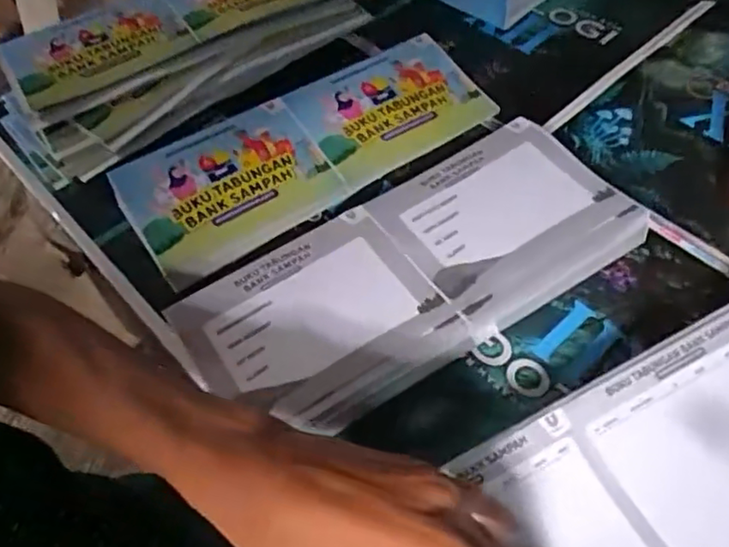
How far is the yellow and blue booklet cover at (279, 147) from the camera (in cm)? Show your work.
Opposite edges: (139, 239), (456, 64)
Actual size ~ 29.6 cm
Size in pixels = sqrt((456 - 139)**2 + (239 - 64)**2) = 362 px
Focal length ~ 640 px
Depth = focal length * actual size / size in pixels = 640 * 29.6 / 362 = 52.3 cm
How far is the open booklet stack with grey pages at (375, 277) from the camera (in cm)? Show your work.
Opposite edges: (216, 393), (601, 179)
Actual size ~ 29.7 cm
Size in pixels = sqrt((601 - 216)**2 + (393 - 179)**2) = 440 px
Depth = focal length * actual size / size in pixels = 640 * 29.7 / 440 = 43.2 cm
